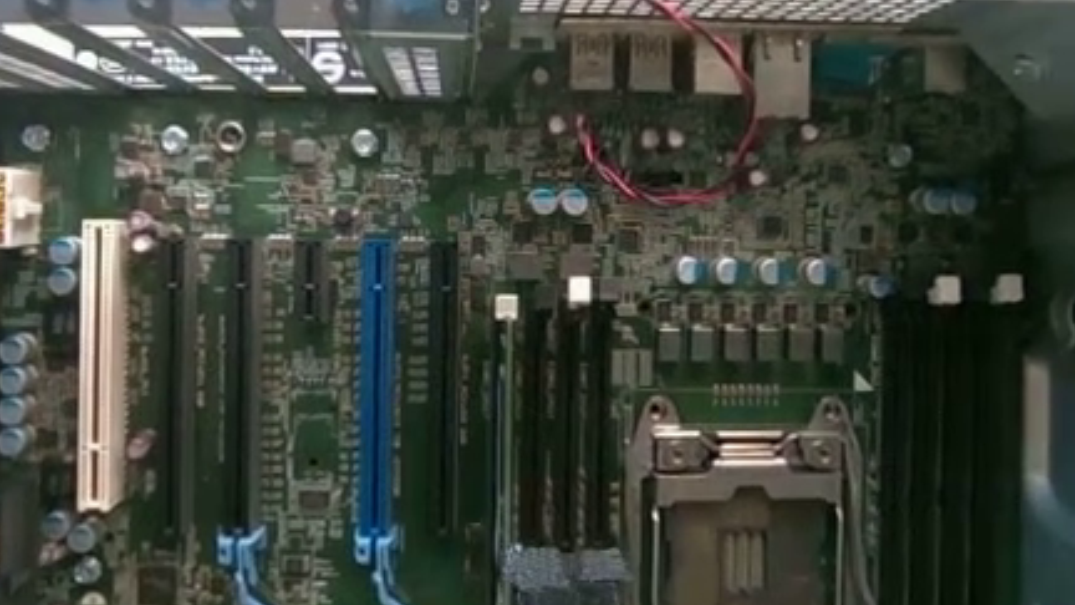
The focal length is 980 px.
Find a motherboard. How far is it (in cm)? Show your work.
Position in the image: (357, 372)
Opposite edges: (4, 432), (880, 366)
Size in pixels = sqrt((880 - 4)^2 + (432 - 366)^2) = 878 px
Physical size ≈ 27.4 cm
Depth = focal length * physical size / size in pixels = 980 * 27.4 / 878 = 30.6 cm
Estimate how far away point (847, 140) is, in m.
0.32
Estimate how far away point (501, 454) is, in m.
0.30
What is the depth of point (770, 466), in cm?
30.8
